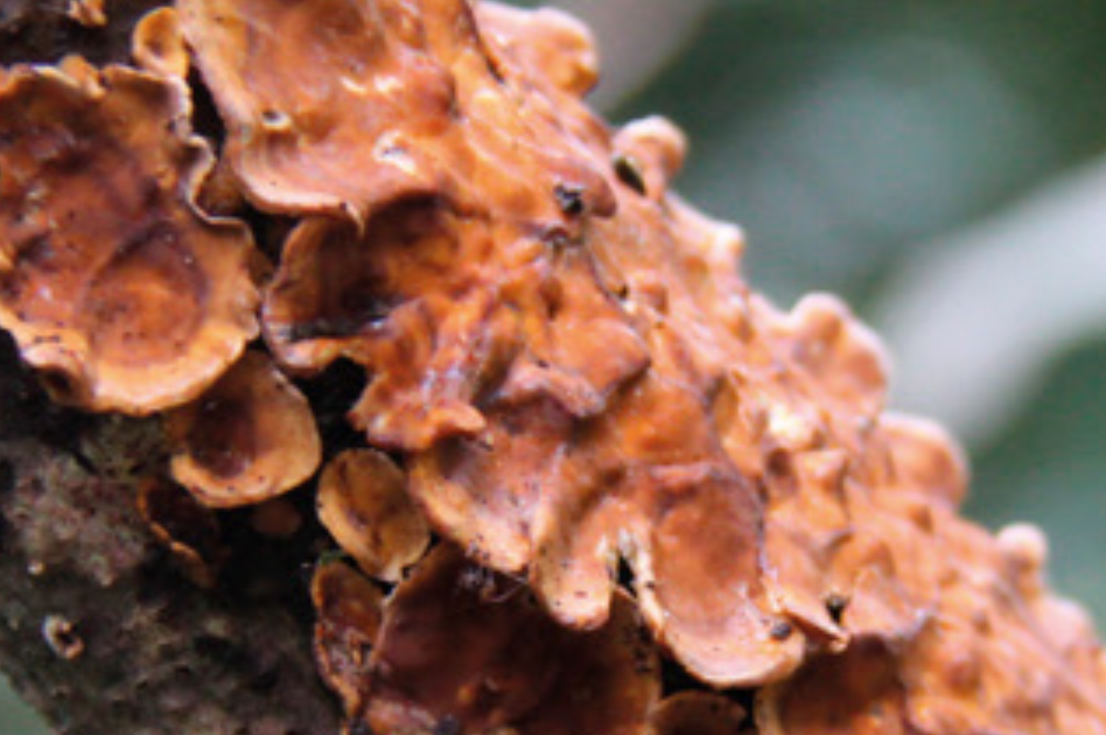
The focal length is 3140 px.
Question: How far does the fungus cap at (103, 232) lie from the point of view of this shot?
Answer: It's roughly 118 mm from the lens.

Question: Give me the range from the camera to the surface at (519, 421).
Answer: Close to 120 mm.

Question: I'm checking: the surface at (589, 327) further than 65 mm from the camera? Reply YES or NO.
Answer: YES.

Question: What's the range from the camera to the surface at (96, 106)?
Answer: Its depth is about 117 mm.

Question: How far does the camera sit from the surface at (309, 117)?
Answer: I'd estimate 119 mm.

